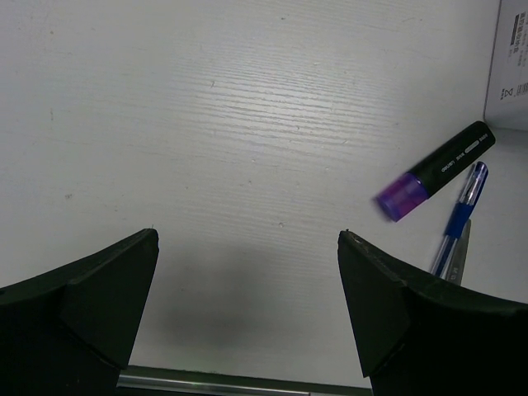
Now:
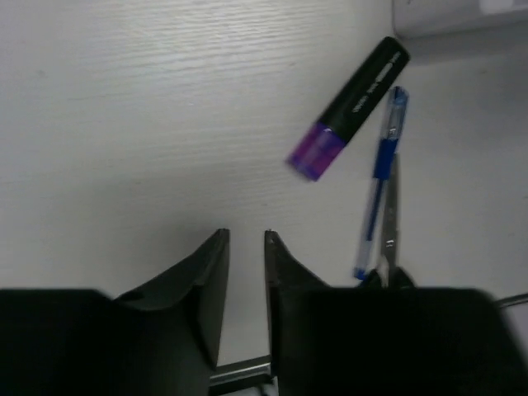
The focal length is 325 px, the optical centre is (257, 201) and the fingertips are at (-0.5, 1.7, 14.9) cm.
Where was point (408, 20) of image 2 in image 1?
[499, 111]
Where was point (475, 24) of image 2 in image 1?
out of view
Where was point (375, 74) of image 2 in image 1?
[464, 146]
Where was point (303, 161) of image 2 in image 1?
[390, 200]
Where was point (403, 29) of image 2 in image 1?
[493, 118]
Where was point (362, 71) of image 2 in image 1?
[453, 141]
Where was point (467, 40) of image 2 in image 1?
out of view
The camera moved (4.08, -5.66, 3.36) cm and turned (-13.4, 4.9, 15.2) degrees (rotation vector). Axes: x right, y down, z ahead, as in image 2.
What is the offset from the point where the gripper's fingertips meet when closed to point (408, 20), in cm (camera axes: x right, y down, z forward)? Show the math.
Match in image 1: (499, 111)
Lens distortion: small
With the camera's turn undone = (499, 111) rotated by (13.4, -4.9, -15.2) degrees = (441, -33)
Parallax in y = -33 − 20 = -53 px
Pixels from centre = -33 − 201 = -234 px
Depth = (focal length × move down − pixels from centre × move ahead) ÷ parallax = (325 × (-5.66) − (-234) × 3.36) ÷ (-53) = (-1839.5 − (-786.24)) ÷ (-53) = -1053.26 ÷ (-53) = 19.9 cm
Right of the camera ≈ 9.3 cm
Down from the camera ≈ -11.3 cm
Offset = (right, down, depth) − fingertips = (9.3, -11.3, 19.9) − (-0.5, 1.7, 14.9) = (9.8, -13.0, 5.0) cm
Would the fingertips close on that exact spot? no
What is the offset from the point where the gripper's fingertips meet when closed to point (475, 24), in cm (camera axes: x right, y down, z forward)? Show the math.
Match in image 1: out of view, so can't triangulate
Estimated depth ≈ 19.5 cm
Right of the camera ≈ 13.3 cm
Down from the camera ≈ -10.8 cm
Offset = (right, down, depth) − fingertips = (13.3, -10.8, 19.5) − (-0.5, 1.7, 14.9) = (13.8, -12.5, 4.6) cm
Would the fingertips close on that exact spot? no
